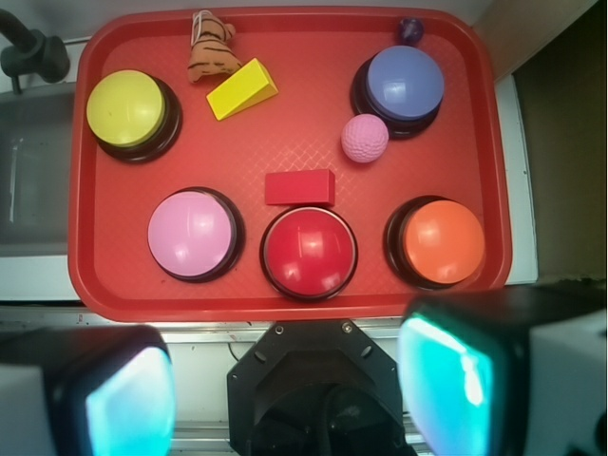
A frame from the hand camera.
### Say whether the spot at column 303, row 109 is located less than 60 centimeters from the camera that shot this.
yes

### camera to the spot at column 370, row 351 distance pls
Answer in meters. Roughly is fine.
Maybe 0.27 meters.

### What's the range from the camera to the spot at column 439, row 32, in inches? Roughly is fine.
The depth is 12 inches.

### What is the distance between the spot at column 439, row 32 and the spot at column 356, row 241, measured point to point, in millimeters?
Roughly 237 millimeters in a straight line.

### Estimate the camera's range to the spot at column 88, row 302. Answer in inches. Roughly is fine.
I'd estimate 11 inches.

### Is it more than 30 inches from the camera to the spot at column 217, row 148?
no

